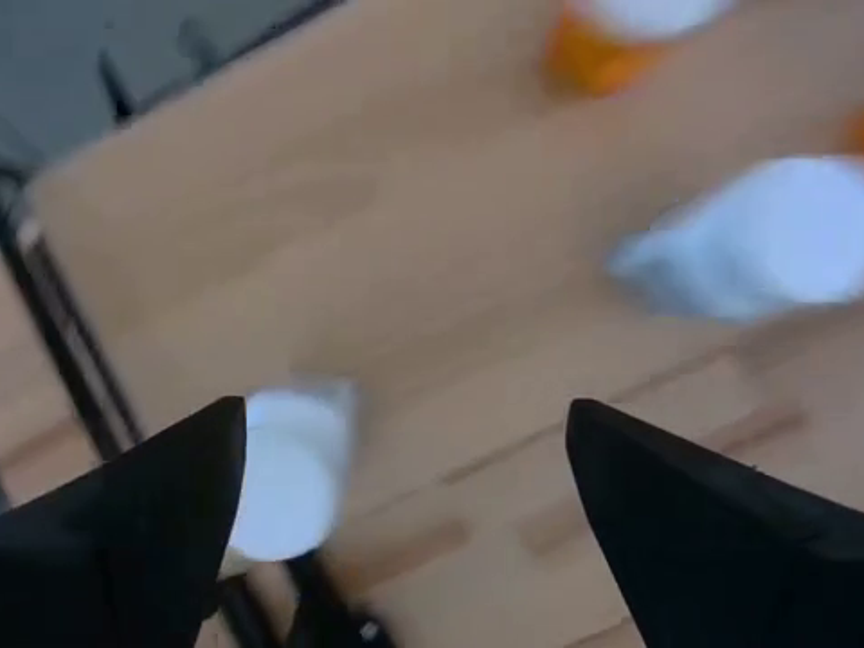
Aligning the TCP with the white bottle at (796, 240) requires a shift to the right.
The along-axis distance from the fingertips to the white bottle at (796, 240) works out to 52 millimeters.
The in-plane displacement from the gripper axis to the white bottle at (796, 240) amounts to 101 millimeters right and 26 millimeters up.
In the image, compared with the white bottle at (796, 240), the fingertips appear lower.
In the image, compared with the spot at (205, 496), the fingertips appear higher.
